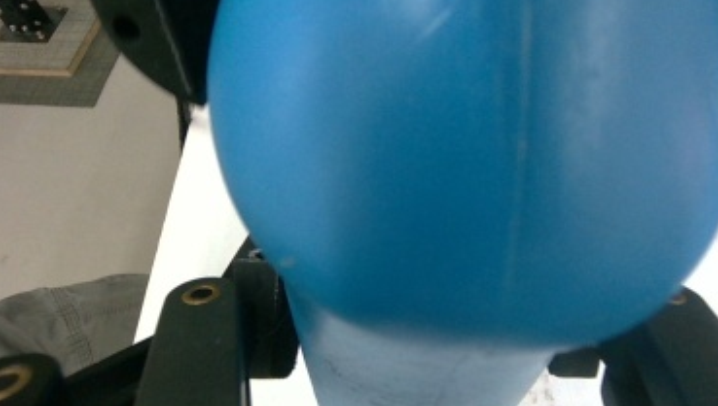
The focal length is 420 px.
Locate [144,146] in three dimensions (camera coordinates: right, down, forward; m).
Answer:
(-0.587, -0.155, 1.169)

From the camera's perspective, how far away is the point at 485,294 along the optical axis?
5.0cm

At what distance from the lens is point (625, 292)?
0.166 feet

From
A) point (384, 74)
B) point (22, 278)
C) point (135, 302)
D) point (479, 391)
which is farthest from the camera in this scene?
point (22, 278)

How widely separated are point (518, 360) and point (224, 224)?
28.2cm

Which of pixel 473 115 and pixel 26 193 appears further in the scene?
pixel 26 193

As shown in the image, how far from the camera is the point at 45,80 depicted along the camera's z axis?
1.287m

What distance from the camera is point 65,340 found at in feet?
1.223

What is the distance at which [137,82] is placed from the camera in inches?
51.00

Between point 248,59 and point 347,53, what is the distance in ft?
0.038

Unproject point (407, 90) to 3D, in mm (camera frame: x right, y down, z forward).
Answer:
(5, -12, 43)

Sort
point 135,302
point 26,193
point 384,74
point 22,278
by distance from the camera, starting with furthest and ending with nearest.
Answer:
1. point 26,193
2. point 22,278
3. point 135,302
4. point 384,74

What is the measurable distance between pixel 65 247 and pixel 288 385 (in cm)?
102.2

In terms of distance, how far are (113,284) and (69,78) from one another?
1.176 metres

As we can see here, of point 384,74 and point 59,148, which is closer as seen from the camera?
point 384,74

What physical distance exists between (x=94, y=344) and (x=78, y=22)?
4.590 feet

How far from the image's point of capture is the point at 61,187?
111.2cm

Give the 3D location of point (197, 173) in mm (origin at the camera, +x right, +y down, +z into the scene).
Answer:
(-128, -23, 338)

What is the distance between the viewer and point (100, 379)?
68 millimetres

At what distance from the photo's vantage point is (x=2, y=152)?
1166mm

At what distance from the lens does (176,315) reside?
0.069 metres

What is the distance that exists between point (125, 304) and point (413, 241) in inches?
16.93

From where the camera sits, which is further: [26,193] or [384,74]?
[26,193]
